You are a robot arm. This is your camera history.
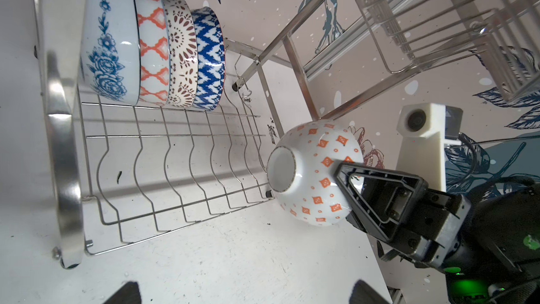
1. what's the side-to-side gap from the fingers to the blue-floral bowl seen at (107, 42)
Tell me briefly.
Estimate: 105 millimetres to the left.
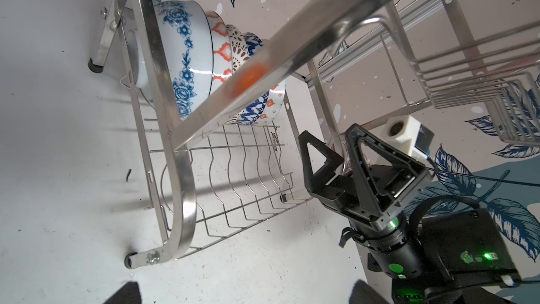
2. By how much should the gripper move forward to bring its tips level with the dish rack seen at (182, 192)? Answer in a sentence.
It's 61 millimetres.
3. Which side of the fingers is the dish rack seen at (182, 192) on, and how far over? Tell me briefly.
40 millimetres to the left.
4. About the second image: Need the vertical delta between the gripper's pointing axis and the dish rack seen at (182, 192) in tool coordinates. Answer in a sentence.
Jog 8 millimetres up.
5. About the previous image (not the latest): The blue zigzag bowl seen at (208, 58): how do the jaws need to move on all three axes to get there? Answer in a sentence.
That's 34 millimetres to the left, 80 millimetres up and 194 millimetres forward.
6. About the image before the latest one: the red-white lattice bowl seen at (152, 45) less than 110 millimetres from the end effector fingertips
no
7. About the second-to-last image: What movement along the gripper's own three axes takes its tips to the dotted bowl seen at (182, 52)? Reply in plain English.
Estimate: 58 millimetres to the left, 86 millimetres up and 176 millimetres forward.
